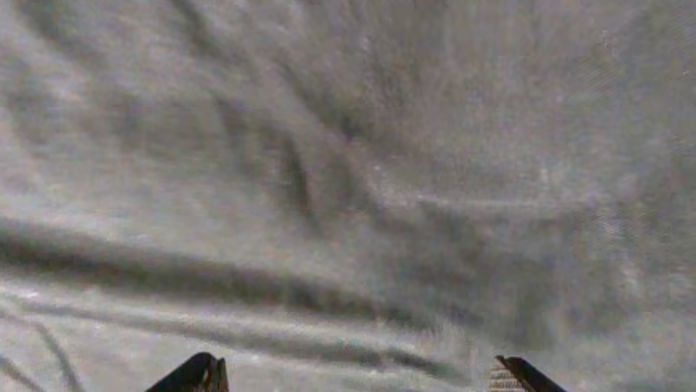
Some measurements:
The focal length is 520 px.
In camera coordinates, pixel column 31, row 69 has a depth of 11.5 cm.
Looking through the camera, pixel column 42, row 104 is about 11.9 cm away.
In terms of distance to the camera, between pixel column 285, row 389 and pixel column 293, row 21 the larger belongs to pixel column 285, row 389.
Looking at pixel column 444, row 98 and pixel column 420, row 344, the one further back is pixel column 420, row 344.
